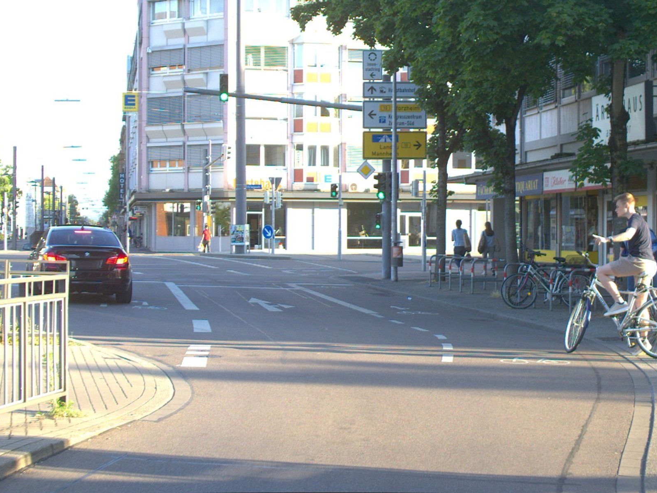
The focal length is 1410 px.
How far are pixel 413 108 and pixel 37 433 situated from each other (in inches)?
1336

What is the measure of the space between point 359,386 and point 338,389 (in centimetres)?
39

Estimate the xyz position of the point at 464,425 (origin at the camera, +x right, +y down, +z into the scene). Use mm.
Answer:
(1022, 1336, 10596)

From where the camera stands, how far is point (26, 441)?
8815 mm

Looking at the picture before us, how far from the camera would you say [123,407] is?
1089 cm

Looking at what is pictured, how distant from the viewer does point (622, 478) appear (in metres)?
8.56

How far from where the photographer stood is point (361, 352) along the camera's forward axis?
16805 millimetres

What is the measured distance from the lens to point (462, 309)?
2831 cm

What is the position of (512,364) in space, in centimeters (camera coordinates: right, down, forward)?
(201, 128, 1544)

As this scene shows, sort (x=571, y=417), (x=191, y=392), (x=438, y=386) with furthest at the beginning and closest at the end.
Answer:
(x=438, y=386) → (x=191, y=392) → (x=571, y=417)

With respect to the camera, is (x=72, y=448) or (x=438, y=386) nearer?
(x=72, y=448)

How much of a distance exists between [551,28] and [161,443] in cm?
1414

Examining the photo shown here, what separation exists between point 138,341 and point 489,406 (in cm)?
717

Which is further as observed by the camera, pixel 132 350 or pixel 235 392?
pixel 132 350

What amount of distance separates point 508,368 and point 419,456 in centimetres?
592

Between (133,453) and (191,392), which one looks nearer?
(133,453)

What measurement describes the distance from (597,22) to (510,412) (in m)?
11.0

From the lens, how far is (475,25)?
22.4 metres

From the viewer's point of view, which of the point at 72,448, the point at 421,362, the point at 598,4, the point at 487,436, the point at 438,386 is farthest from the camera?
the point at 598,4

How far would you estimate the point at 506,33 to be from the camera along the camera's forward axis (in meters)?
21.3

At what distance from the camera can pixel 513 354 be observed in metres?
16.9

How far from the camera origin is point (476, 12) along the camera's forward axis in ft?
73.9

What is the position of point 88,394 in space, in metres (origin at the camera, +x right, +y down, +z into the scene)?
(-1.98, 1.21, 11.57)
